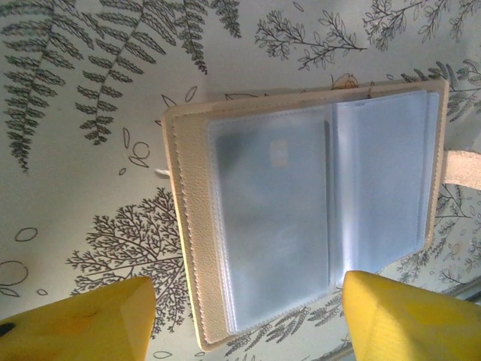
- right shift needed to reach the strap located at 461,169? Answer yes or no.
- Yes.
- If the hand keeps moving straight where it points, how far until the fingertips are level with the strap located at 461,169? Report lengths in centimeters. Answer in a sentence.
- Along the gripper's pointing direction, the strap located at 461,169 lies ahead of the fingertips by 9.3 cm.
